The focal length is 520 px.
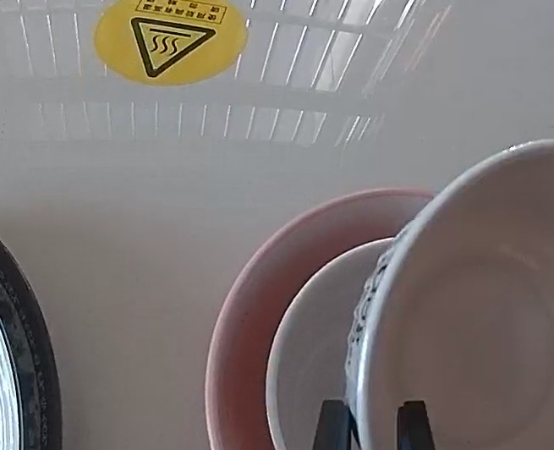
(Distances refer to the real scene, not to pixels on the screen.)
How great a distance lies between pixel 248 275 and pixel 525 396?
0.095 meters

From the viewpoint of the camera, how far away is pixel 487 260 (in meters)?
0.141

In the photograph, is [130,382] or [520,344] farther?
[130,382]

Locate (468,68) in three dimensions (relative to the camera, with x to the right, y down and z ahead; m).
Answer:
(0.138, -0.120, 0.355)

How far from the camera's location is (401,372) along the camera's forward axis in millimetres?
130

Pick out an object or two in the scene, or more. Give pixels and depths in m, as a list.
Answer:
- smaller bowl [313,343]: 0.156 m
- tilted white bowl [549,334]: 0.143 m
- pink plate [244,318]: 0.153 m

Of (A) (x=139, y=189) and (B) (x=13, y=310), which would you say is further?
(A) (x=139, y=189)

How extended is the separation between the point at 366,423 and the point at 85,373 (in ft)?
0.507

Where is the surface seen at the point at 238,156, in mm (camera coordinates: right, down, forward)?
(-21, -37, 278)

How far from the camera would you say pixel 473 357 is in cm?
14.1

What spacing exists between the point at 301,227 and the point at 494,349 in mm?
72

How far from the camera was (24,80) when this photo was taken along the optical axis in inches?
10.96

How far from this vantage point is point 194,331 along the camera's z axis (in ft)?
0.755

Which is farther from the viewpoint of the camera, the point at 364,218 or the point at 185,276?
the point at 185,276

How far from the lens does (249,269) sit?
15.9 cm

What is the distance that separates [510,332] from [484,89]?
0.255 meters

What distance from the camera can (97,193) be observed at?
253 mm

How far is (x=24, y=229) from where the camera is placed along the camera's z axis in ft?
0.779
